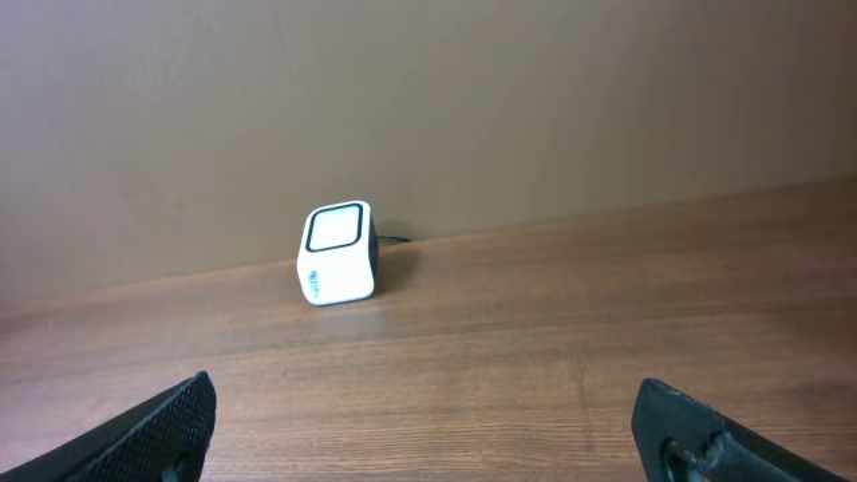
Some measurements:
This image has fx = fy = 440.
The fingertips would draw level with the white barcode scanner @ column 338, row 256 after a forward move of 15.1in.
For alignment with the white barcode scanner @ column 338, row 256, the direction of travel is left.
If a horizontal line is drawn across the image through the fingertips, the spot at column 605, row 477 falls below it.
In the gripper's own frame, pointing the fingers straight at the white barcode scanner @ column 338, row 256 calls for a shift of 4.1in to the left and 6.3in down.
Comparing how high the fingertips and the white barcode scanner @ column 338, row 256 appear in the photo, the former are lower.
